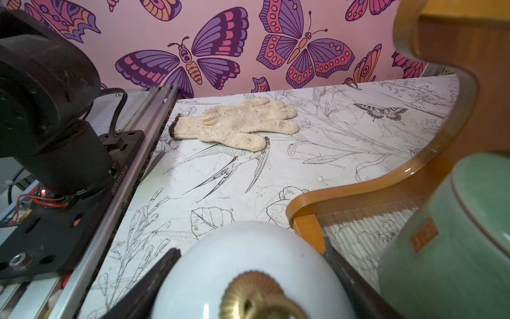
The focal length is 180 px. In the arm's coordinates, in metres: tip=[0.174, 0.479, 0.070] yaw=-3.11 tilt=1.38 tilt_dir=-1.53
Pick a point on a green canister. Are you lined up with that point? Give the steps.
Green canister: pixel (443, 270)
Where the gripper would land, going straight down: (253, 301)
Offset right in the picture: about 0.082 m
Offset up in the picture: about -0.012 m (measured in the arm's xy plane; from this camera angle, the point appears above the landing spot)
Picture right, in the arm's axes = (cos(yaw), sin(yaw)) = (cos(-3.11), sin(-3.11)) = (-1.000, -0.032)
Picture up, in the arm's axes = (-sin(yaw), cos(yaw)) = (0.032, -1.000)
Move = offset right * picture right + offset up * picture up = 0.082 * (-1.000, -0.032) + (-0.012) * (0.032, -1.000) = (-0.082, 0.009) m
New position = tip + move = (0.174, 0.479) + (-0.082, 0.009) = (0.092, 0.488) m
Distance to move = sqrt((-0.082)^2 + 0.009^2) = 0.082 m
Lined up (within 0.02 m)? 0.082 >= 0.02, so no
